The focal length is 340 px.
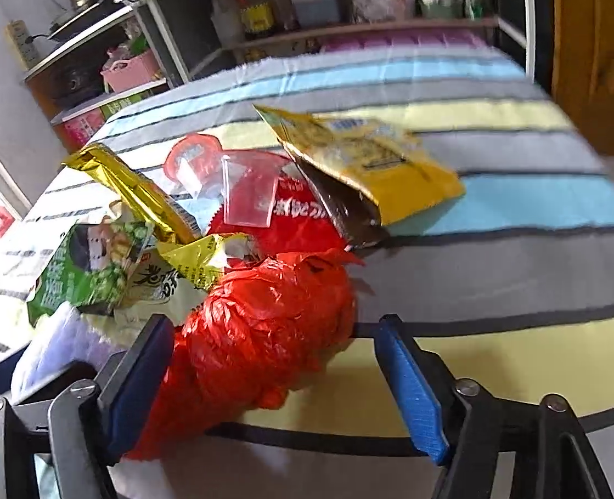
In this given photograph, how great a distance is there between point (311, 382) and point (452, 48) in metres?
0.407

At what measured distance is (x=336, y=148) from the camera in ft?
0.580

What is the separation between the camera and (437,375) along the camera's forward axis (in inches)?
3.21

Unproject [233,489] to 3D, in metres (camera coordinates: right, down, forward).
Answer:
(-0.027, 0.100, 0.111)

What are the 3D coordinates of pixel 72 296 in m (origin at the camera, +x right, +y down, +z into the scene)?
(-0.119, 0.026, 0.142)

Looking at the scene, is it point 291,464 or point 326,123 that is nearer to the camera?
point 291,464

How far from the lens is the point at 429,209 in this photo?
0.187 meters

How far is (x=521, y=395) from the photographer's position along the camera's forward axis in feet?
0.364

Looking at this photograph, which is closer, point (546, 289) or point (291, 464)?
point (291, 464)

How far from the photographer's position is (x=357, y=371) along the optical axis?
138mm

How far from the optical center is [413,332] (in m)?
0.143

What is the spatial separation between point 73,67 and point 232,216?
135.3 cm

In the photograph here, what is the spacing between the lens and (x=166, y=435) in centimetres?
11.5

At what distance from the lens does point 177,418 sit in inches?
4.47

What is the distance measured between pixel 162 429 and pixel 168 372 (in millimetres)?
28

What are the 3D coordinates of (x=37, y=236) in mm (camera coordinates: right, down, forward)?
(-285, -11, 276)

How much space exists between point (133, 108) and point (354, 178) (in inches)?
17.41

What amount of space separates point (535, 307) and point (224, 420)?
0.497 ft

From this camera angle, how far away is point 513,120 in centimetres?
22.5

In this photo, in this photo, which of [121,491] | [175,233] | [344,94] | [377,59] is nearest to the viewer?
[121,491]

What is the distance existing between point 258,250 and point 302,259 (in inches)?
1.86

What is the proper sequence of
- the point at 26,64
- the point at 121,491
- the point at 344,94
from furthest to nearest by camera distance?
1. the point at 26,64
2. the point at 344,94
3. the point at 121,491

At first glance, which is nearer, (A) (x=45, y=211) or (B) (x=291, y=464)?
(B) (x=291, y=464)
